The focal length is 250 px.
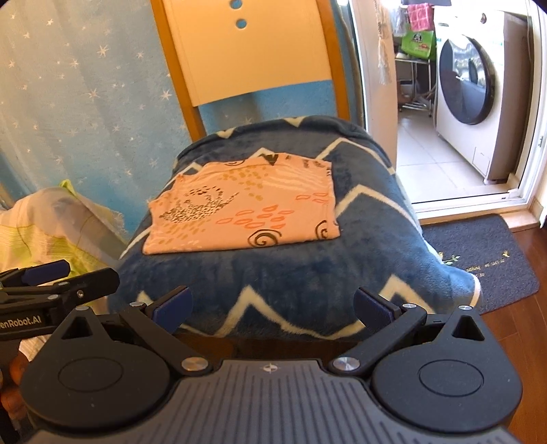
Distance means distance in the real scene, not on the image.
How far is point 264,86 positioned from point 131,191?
0.49 m

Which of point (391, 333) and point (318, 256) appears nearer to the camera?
point (391, 333)

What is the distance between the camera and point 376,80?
0.47 metres

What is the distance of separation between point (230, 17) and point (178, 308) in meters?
0.56

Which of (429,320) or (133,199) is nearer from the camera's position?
(429,320)

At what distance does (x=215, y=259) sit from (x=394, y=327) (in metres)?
0.27

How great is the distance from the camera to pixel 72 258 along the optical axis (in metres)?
0.49

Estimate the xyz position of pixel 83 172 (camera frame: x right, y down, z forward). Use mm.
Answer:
(-559, -176, 603)

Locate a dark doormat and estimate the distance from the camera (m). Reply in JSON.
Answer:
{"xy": [485, 260], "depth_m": 0.643}

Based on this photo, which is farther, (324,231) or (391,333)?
(324,231)

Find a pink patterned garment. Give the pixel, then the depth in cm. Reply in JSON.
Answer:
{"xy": [244, 210], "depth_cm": 35.3}

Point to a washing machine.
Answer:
(475, 89)

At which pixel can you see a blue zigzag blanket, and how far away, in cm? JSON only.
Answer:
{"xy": [274, 280], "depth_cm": 28.3}

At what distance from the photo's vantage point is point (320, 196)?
0.34 m

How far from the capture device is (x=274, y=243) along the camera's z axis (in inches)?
11.98

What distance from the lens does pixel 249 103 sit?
590 mm

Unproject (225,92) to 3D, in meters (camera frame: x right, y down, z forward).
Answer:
(-0.102, -0.313, 0.513)

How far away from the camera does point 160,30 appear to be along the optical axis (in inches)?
16.19

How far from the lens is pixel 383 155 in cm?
42.5

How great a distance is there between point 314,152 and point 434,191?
82.4 centimetres

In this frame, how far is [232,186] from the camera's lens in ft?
1.31
